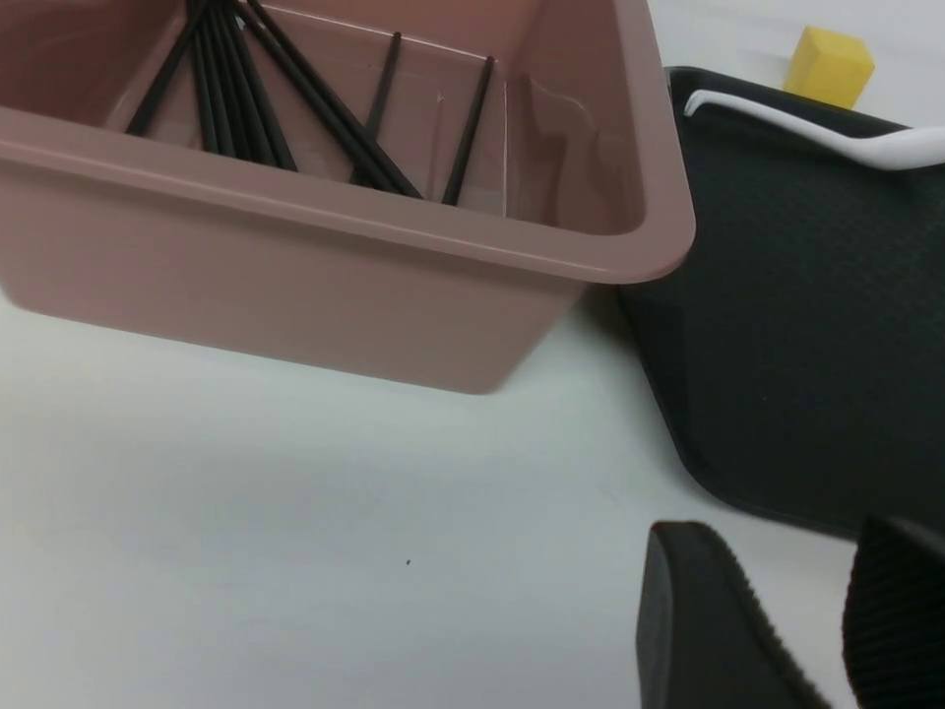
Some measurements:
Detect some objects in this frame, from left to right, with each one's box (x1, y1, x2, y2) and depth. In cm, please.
1. black stick: [126, 0, 210, 136], 36.5 cm
2. black stick: [185, 0, 219, 154], 35.1 cm
3. black stick: [204, 14, 254, 161], 37.5 cm
4. black stick: [211, 2, 277, 166], 35.0 cm
5. black stick: [227, 0, 297, 171], 35.9 cm
6. black stick: [240, 13, 397, 193], 37.1 cm
7. black stick: [442, 57, 495, 206], 36.7 cm
8. yellow block: [785, 26, 875, 108], 48.9 cm

